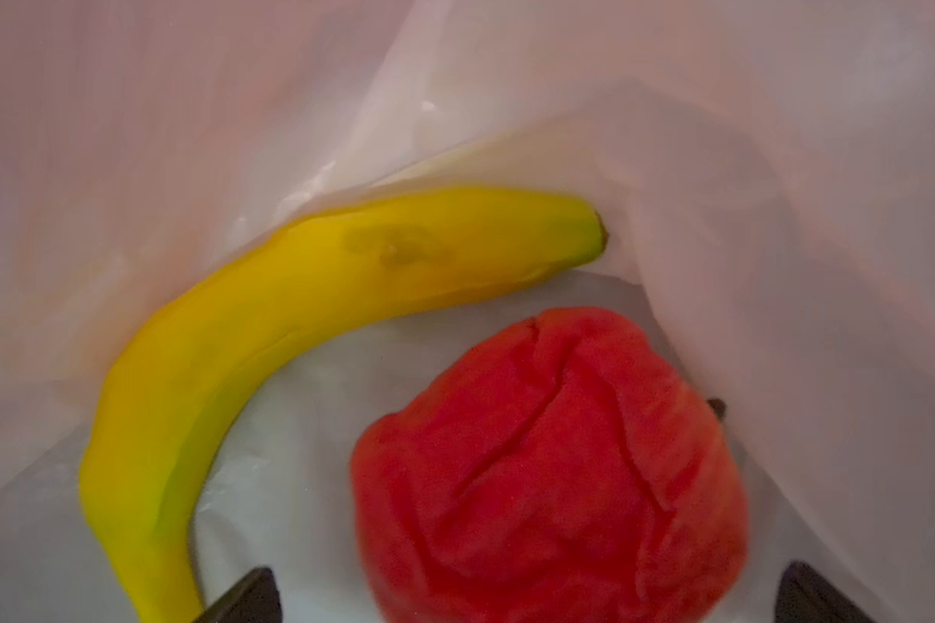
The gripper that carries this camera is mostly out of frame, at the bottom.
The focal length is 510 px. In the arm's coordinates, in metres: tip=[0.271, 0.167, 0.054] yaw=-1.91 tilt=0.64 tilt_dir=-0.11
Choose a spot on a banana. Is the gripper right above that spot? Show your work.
Banana: at (305, 333)
Going straight down, the gripper lands at: (555, 531)
Gap right in the picture: about -0.068 m
Gap up in the picture: about 0.050 m
Picture right, in the arm's axes = (cos(yaw), sin(yaw)) = (cos(-1.91), sin(-1.91)) = (-0.333, -0.943)
Picture up, in the arm's axes = (-sin(yaw), cos(yaw)) = (0.943, -0.333)
Move = gap right * picture right + gap up * picture up = -0.068 * (-0.333, -0.943) + 0.050 * (0.943, -0.333) = (0.070, 0.047) m
Target = tip + move = (0.271, 0.167) + (0.070, 0.047) = (0.341, 0.214) m
Length of the move = sqrt(0.070^2 + 0.047^2) = 0.084 m
Lined up (within 0.02 m)? 0.084 >= 0.02, so no
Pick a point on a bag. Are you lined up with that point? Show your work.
Bag: at (910, 171)
Going straight down, the gripper lands at: (555, 531)
Gap right in the picture: about 0.099 m
Gap up in the picture: about 0.092 m
Picture right, in the arm's axes = (cos(yaw), sin(yaw)) = (cos(-1.91), sin(-1.91)) = (-0.333, -0.943)
Picture up, in the arm's axes = (-sin(yaw), cos(yaw)) = (0.943, -0.333)
Move = gap right * picture right + gap up * picture up = 0.099 * (-0.333, -0.943) + 0.092 * (0.943, -0.333) = (0.054, -0.124) m
Target = tip + move = (0.271, 0.167) + (0.054, -0.124) = (0.325, 0.043) m
Length of the move = sqrt(0.054^2 + (-0.124)^2) = 0.135 m
Lined up (within 0.02 m)? 0.135 >= 0.02, so no
